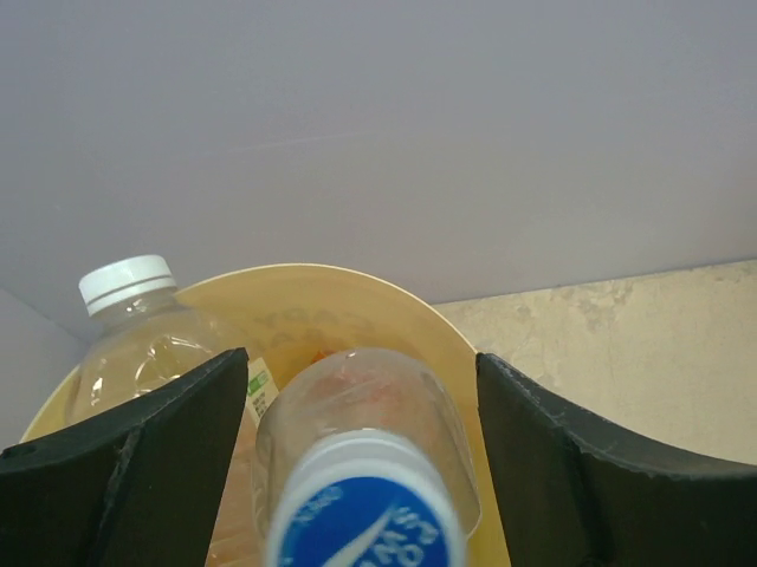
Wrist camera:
How far off is the white-capped bottle at (124,343) from whoever took this picture in mm? Reply in plain English. Close to 202 millimetres.
The white-capped bottle at (124,343) sideways from the fingers: how far in mm? Reply in plain English. 107 millimetres to the left or so.
